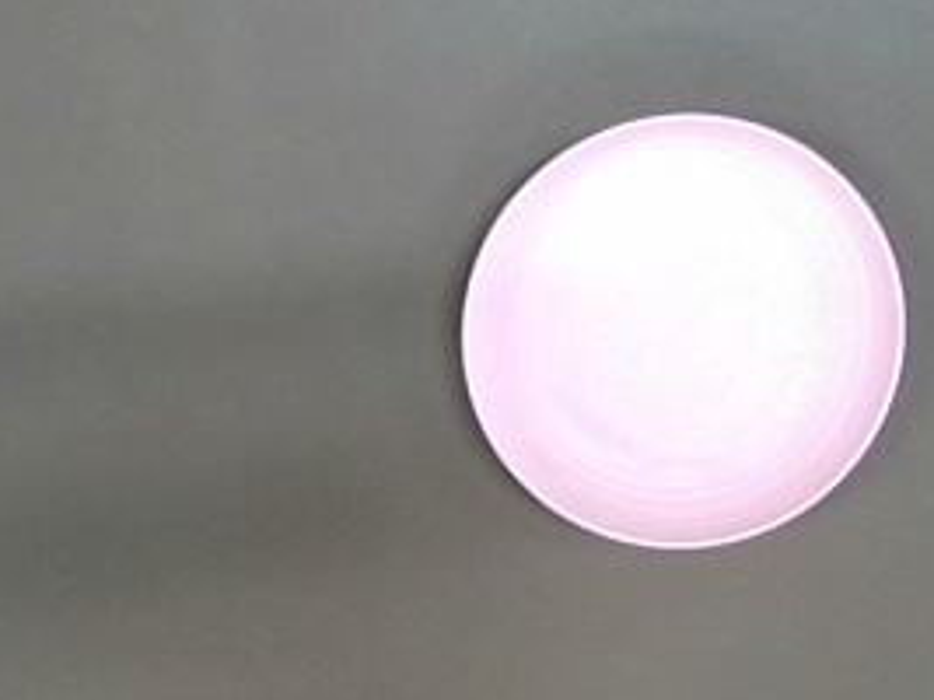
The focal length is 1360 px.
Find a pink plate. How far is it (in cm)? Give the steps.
Pixel: (680, 330)
Endpoints: (460, 330), (904, 330)
Apparent size = 904 - 460 = 444 px
Real size ~ 19.9 cm
Distance = focal length * real size / apparent size = 1360 * 19.9 / 444 = 61.0 cm
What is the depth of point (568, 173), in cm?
59.9
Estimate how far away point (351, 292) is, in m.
0.62
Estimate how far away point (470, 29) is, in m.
0.60
